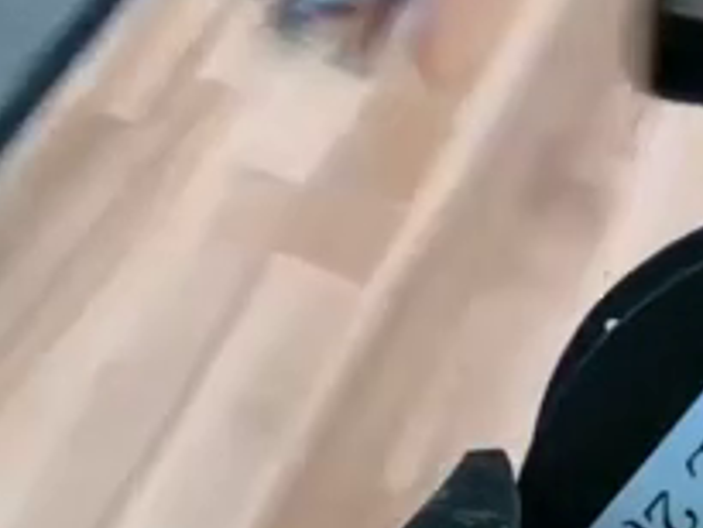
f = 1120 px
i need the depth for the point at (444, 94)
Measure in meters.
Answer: 0.54
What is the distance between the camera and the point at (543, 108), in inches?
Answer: 21
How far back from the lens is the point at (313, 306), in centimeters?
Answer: 48
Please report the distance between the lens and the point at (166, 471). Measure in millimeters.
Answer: 451
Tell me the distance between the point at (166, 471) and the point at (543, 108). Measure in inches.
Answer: 9
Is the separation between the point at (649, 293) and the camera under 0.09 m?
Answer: no
